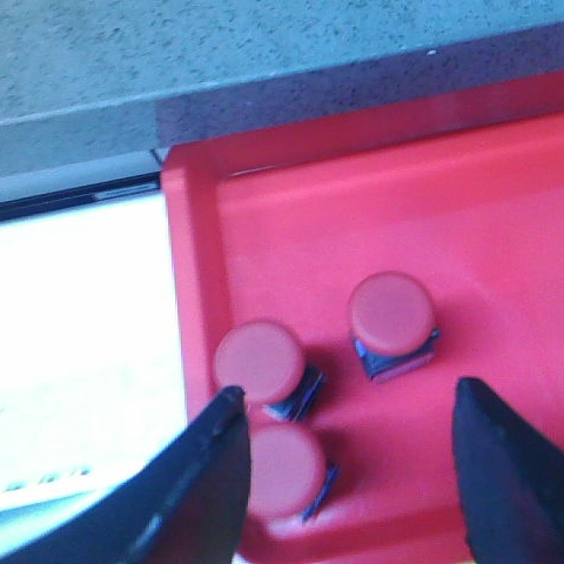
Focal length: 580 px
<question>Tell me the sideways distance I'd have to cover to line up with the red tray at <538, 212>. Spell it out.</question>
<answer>Four inches to the right.</answer>
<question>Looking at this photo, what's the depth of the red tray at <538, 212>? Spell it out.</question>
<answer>Fourteen inches.</answer>
